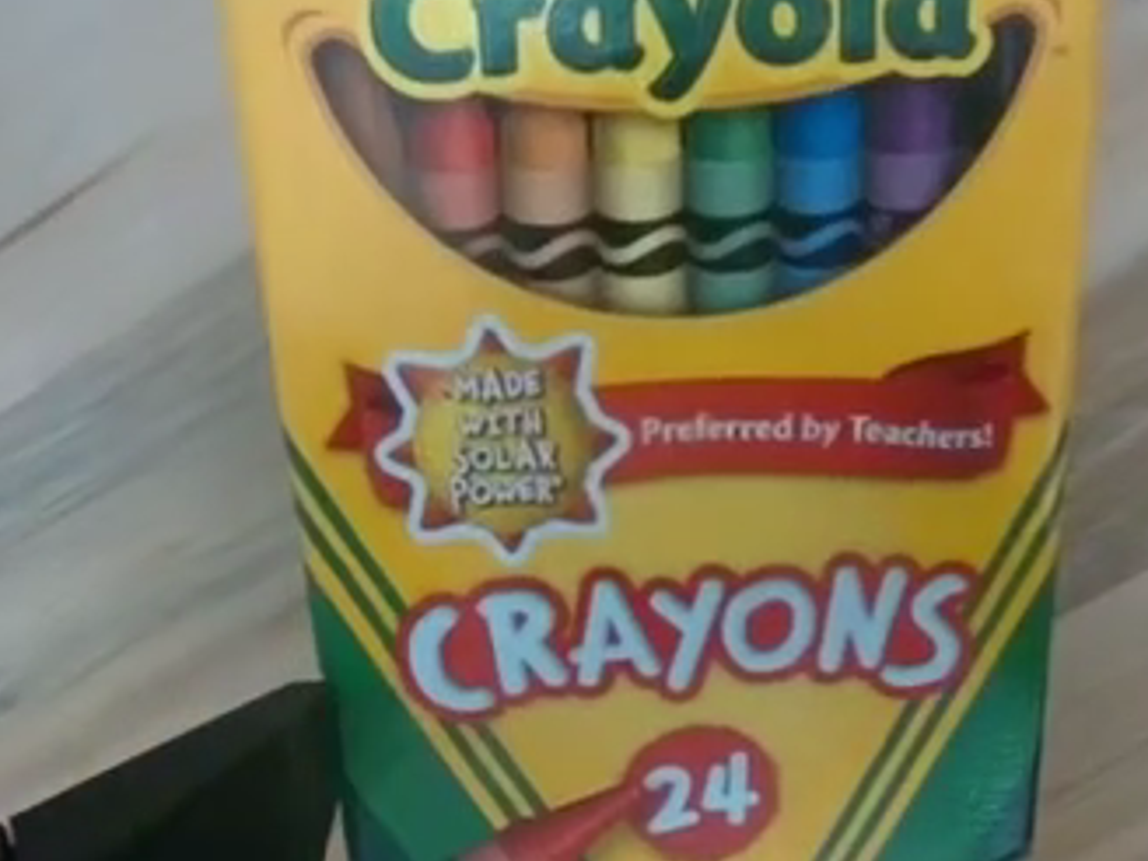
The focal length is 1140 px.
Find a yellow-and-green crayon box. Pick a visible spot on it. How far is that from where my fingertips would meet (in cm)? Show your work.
Where the fingertips would meet: pixel (773, 727), depth ~ 11.0 cm
Yellow-and-green crayon box: pixel (666, 131), depth ~ 9.3 cm
Ahead = object depth - fingertip depth = 9.3 - 11.0 = -1.7 cm
Right of the fingertips ~ -1.0 cm
Down from the fingertips ~ -5.2 cm
Total distance = sqrt(ahead**2 + right**2 + down**2) = sqrt((-1.7)**2 + (-1.0)**2 + (-5.2)**2) = 5.6 cm
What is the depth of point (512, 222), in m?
0.09
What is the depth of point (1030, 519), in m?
0.11
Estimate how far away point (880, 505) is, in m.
0.10
